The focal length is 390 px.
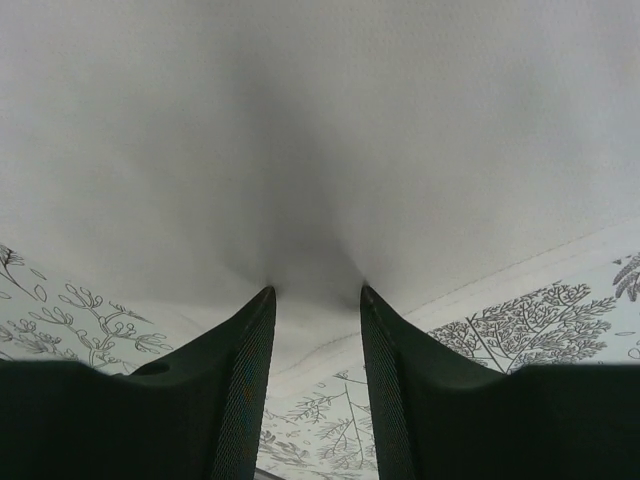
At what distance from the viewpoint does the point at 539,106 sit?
0.313 feet

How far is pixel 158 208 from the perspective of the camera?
0.12 m

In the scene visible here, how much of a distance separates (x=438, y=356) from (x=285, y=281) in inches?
3.01

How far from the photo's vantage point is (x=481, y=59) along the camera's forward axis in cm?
8.9

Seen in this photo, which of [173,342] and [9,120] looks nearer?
[9,120]

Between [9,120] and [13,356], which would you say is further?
[13,356]

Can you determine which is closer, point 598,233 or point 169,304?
point 598,233

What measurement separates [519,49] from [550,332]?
0.12 meters

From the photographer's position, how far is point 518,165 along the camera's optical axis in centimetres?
10.8

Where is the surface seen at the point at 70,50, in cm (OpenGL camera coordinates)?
(-5.7, 4.5, -8.9)

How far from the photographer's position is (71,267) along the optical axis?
0.14 metres

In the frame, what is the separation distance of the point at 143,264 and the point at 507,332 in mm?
149

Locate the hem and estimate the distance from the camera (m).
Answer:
(480, 283), 0.144 m

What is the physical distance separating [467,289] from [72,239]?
142 mm

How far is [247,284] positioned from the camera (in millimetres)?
150

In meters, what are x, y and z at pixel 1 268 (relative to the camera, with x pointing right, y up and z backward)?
(-0.120, -0.009, -0.147)

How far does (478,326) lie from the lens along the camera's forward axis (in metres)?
0.16

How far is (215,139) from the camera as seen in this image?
106mm
